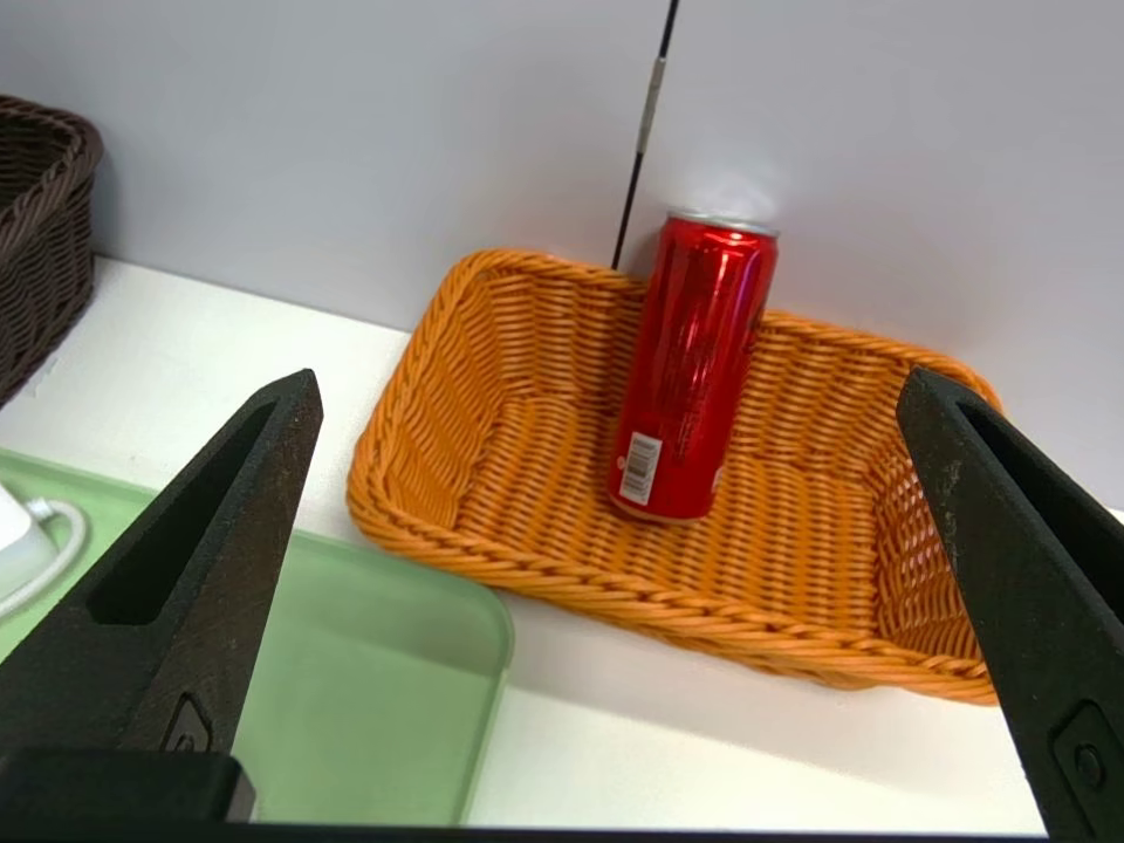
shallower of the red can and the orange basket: The red can.
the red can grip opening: 2 inches.
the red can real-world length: 6 inches.
